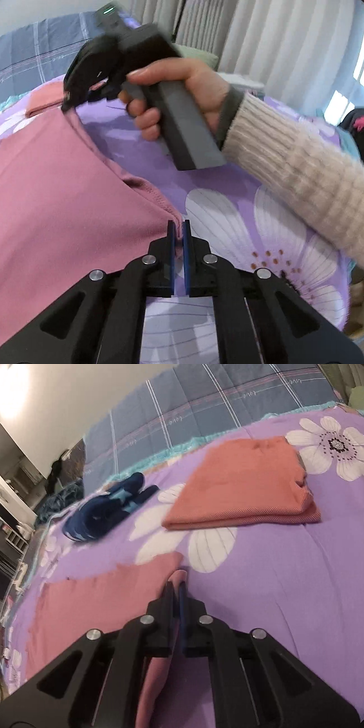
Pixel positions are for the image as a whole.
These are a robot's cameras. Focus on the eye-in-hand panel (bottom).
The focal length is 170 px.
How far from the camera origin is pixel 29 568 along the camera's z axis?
2.210 ft

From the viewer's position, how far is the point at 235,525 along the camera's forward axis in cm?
17.7

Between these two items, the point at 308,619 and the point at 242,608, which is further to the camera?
the point at 242,608

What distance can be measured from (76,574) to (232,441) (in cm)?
43.9

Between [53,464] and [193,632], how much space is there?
157.2cm

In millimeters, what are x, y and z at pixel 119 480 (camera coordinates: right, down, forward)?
(-288, -300, 718)

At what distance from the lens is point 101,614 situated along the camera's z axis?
0.624ft

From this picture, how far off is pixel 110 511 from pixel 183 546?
0.752 ft

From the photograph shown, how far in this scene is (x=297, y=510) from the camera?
137 millimetres

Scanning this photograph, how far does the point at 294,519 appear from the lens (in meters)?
0.141

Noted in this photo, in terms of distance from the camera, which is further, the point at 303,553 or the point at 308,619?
the point at 303,553

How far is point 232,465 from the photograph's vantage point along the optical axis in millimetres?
259

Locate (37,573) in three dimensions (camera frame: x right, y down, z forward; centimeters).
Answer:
(-66.0, 13.3, 58.1)

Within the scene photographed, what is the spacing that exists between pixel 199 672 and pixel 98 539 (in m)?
0.326

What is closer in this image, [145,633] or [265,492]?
[145,633]

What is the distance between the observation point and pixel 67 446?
105.7 centimetres

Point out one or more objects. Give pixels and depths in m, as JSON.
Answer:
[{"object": "bed", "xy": [301, 588], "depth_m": 0.103}, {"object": "grey-blue checked blanket", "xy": [217, 406], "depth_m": 0.547}]

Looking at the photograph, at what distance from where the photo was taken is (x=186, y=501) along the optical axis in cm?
23.2
